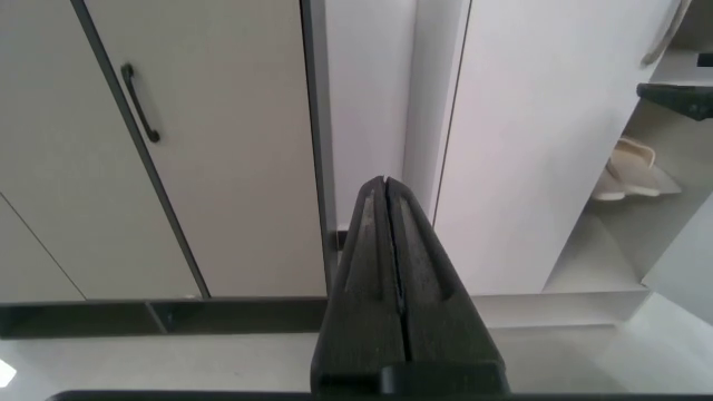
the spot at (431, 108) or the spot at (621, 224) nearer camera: The spot at (431, 108).
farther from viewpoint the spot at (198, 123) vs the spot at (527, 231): The spot at (527, 231).
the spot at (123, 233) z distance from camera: 587 mm.
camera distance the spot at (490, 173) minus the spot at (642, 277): -192 mm.
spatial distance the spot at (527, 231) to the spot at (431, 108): 260 mm.
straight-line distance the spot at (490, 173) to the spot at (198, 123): 403 mm.
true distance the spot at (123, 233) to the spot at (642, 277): 958 mm.
